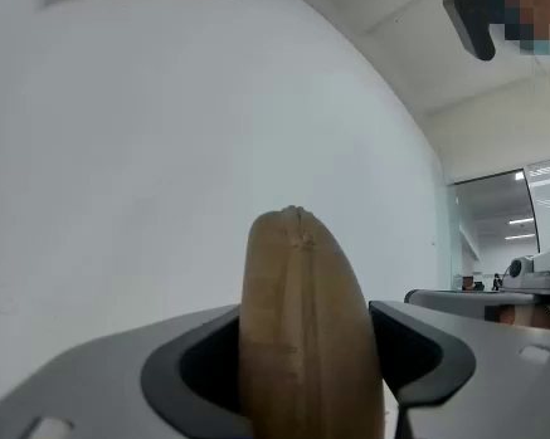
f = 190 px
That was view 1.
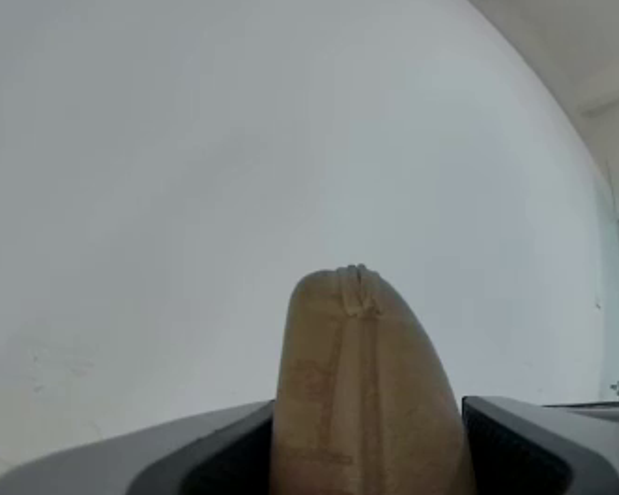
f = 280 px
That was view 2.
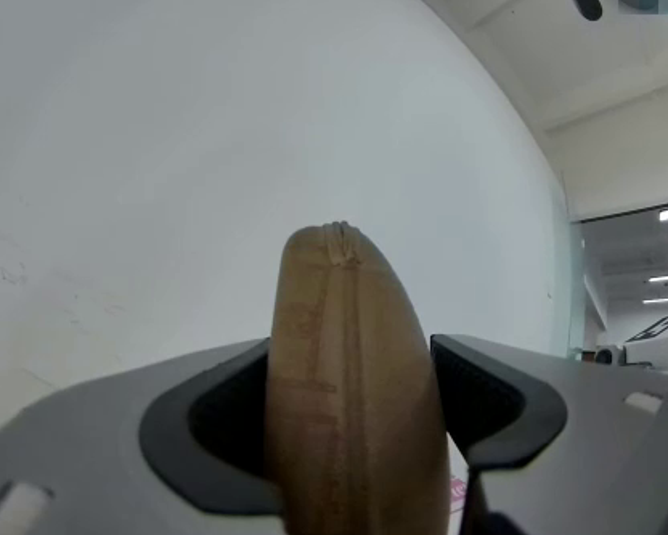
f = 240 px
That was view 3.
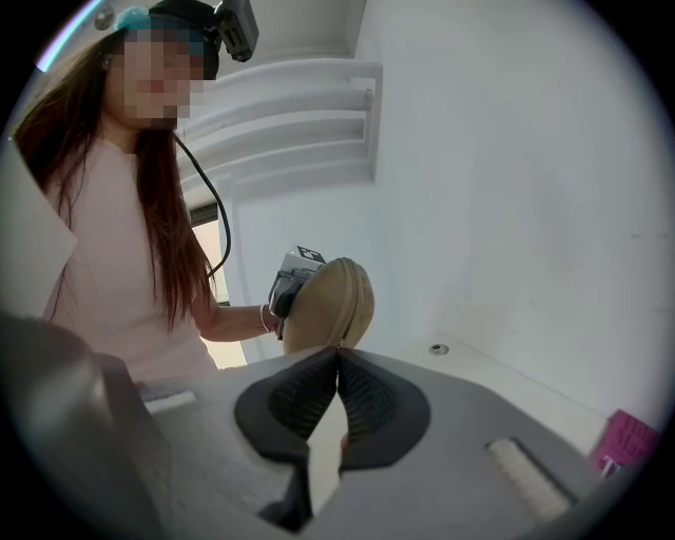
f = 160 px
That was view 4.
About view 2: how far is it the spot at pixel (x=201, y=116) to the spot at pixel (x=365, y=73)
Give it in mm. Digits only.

372

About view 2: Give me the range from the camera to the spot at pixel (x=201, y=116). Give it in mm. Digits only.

447

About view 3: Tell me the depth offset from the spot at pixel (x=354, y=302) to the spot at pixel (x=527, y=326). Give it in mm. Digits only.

873

